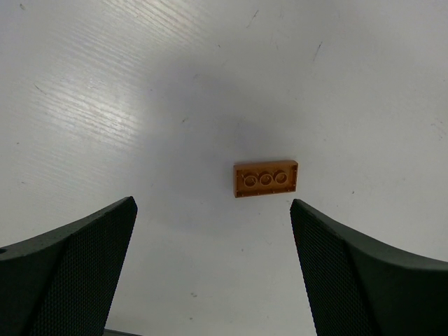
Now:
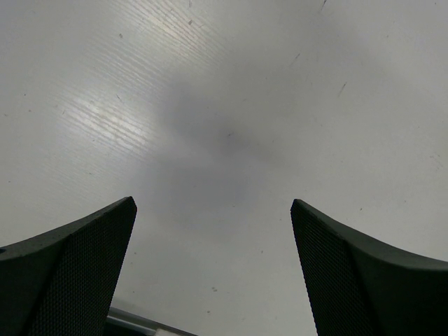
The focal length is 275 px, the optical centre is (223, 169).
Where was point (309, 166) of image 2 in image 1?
[287, 150]
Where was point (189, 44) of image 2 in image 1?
[115, 12]
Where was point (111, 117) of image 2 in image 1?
[36, 114]
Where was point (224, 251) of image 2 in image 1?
[199, 253]
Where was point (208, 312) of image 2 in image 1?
[192, 318]
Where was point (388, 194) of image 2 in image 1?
[383, 172]
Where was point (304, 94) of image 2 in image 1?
[271, 62]
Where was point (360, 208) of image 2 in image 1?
[352, 192]
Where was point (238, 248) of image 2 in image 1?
[215, 248]
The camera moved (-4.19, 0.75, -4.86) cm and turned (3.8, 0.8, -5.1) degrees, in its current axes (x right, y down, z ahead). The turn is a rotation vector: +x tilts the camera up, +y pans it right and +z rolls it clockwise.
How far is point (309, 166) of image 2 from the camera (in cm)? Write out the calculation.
Match in image 1: (287, 150)
Lens distortion: small
Without the rotation = (287, 150) rotated by (-3.8, -0.8, 5.1) degrees = (283, 174)
Disparity in x = 283 − 309 = -26 px
Pixels from centre = 283 − 223 = 60 px
Depth = (focal length × move right − pixels from centre × move ahead) / disparity = (275 × (-4.19) − 60 × (-4.86)) / (-26) = (-1152.25 − (-291.6)) / (-26) = -860.65 / (-26) = 33.1 cm
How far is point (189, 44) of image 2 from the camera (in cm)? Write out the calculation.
Match in image 1: (115, 12)
Lens distortion: small
Without the rotation = (115, 12) rotated by (-3.8, -0.8, 5.1) degrees = (128, 26)
Disparity in x = 128 − 189 = -61 px
Pixels from centre = 128 − 223 = -95 px
Depth = (focal length × move right − pixels from centre × move ahead) / disparity = (275 × (-4.19) − (-95) × (-4.86)) / (-61) = (-1152.25 − 461.7) / (-61) = -1613.95 / (-61) = 26.5 cm
